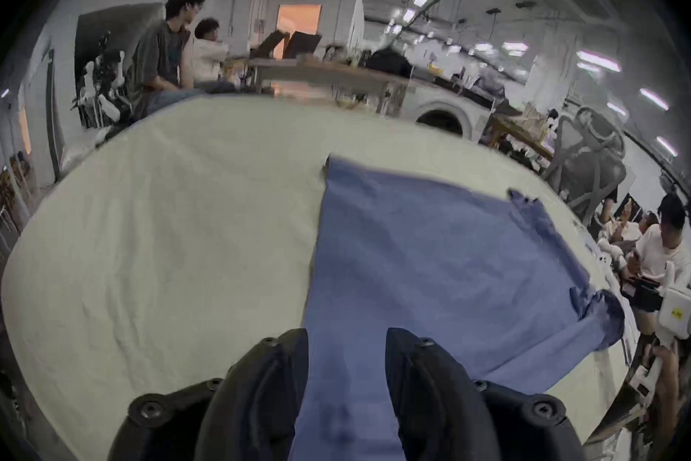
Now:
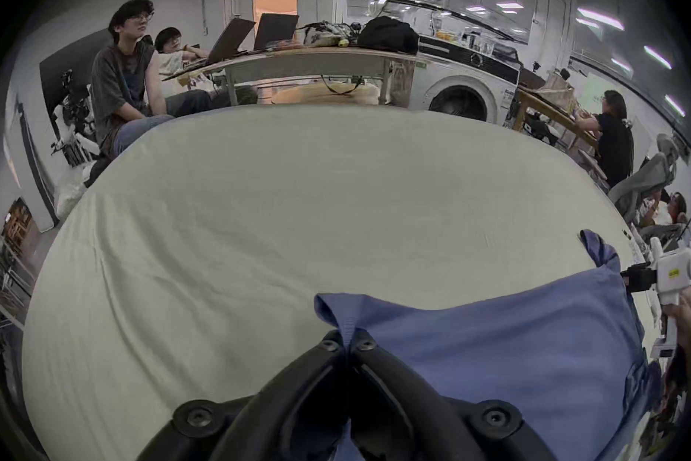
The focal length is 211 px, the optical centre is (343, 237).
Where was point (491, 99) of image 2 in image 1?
[467, 123]
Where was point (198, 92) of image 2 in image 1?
[225, 82]
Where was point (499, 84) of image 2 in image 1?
[475, 110]
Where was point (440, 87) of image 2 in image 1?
[425, 109]
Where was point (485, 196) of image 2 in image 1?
[428, 156]
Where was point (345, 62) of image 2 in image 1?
[354, 79]
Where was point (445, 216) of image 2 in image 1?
[397, 154]
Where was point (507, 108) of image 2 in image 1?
[481, 131]
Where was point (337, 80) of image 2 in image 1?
[343, 94]
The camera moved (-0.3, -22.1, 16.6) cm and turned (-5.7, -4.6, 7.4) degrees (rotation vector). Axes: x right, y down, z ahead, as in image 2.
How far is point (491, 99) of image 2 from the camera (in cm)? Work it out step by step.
Match in image 1: (467, 123)
Lens distortion: too large to triangulate
Depth by eye ≈ 75.9 cm
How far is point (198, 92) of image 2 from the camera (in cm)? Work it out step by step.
Match in image 1: (225, 82)
Lens distortion: too large to triangulate
Depth by eye ≈ 79.1 cm
